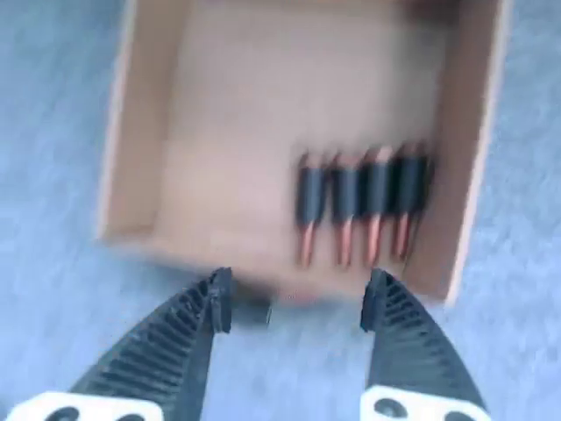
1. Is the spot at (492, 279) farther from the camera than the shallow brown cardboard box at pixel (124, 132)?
Yes.
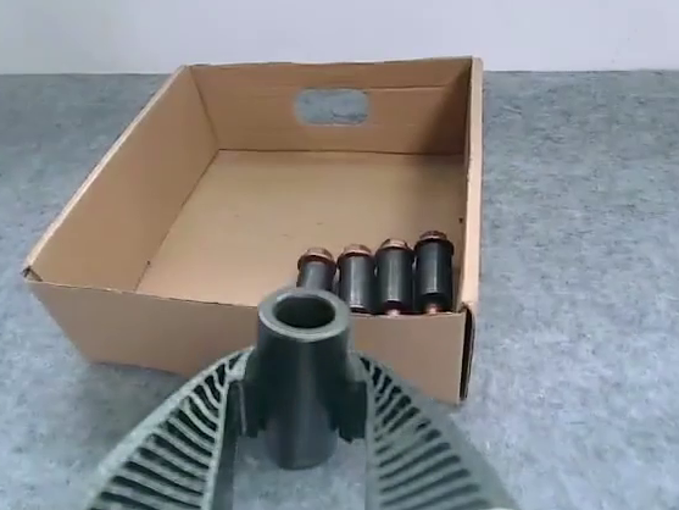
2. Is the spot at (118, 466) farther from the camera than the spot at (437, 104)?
No.
